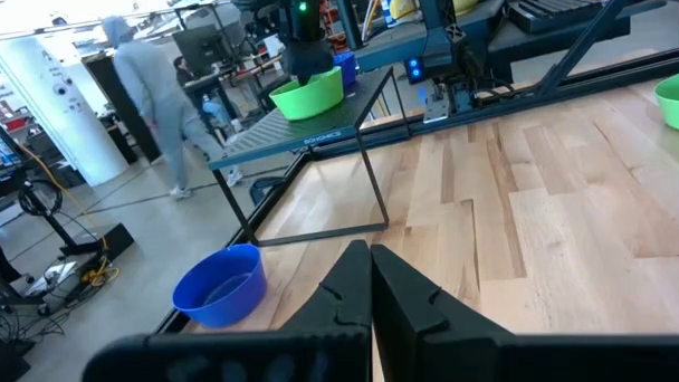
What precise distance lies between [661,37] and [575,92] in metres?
0.220

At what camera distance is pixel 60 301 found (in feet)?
8.552

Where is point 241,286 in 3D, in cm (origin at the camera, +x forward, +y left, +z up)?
(41.4, 11.2, -11.0)

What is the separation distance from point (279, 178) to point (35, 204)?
295.7 centimetres

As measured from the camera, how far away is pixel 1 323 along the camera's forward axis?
2552 mm

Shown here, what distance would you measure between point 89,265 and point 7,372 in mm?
980

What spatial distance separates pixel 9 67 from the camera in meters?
4.313

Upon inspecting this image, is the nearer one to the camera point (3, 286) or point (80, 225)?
point (3, 286)

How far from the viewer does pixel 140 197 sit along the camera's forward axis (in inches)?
172.90

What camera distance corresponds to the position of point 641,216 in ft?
1.137

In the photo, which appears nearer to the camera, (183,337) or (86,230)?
(183,337)

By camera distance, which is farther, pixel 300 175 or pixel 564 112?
pixel 300 175

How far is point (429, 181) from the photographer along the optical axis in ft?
1.815

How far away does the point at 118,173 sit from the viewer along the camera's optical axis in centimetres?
547.9

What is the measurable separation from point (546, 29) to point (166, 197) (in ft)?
13.272

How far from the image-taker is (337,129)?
43.3cm

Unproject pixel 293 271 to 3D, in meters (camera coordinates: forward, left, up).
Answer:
(0.483, 0.062, -0.108)
